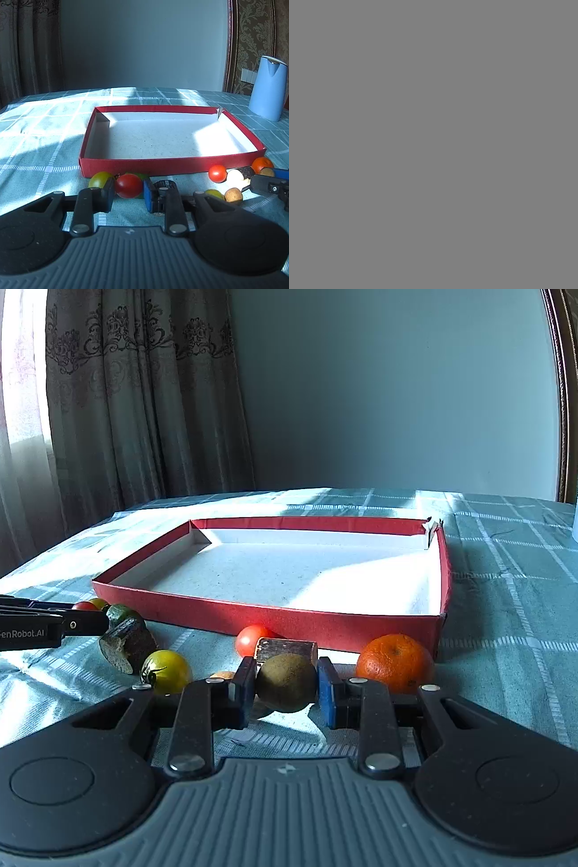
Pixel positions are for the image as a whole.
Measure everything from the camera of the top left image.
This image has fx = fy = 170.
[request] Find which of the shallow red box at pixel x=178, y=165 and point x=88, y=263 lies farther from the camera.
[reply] The shallow red box at pixel x=178, y=165.
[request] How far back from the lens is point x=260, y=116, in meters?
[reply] ~0.504 m.
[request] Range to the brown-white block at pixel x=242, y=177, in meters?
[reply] ~0.192 m.
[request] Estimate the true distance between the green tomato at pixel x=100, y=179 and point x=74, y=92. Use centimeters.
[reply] ~51.0 cm.
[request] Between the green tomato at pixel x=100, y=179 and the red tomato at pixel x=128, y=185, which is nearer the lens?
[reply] The red tomato.
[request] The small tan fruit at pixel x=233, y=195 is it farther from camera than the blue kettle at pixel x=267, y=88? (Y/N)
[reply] N.
